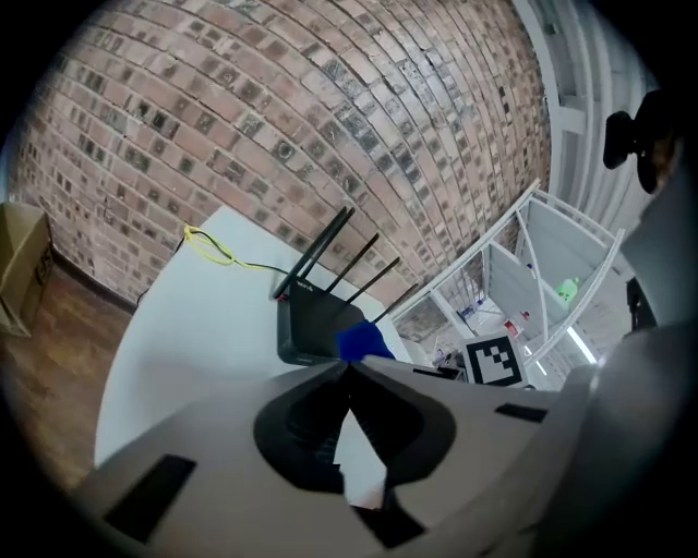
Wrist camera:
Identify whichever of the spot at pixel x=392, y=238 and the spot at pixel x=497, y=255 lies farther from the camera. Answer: spot at pixel x=497, y=255
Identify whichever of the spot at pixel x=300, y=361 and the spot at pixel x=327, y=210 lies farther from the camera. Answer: spot at pixel x=327, y=210
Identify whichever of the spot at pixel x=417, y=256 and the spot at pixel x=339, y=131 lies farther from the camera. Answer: spot at pixel x=417, y=256
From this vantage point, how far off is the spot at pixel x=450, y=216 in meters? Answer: 0.652
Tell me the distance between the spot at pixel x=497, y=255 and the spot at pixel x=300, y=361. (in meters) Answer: 1.125
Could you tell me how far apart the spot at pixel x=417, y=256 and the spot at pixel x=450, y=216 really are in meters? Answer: 0.245
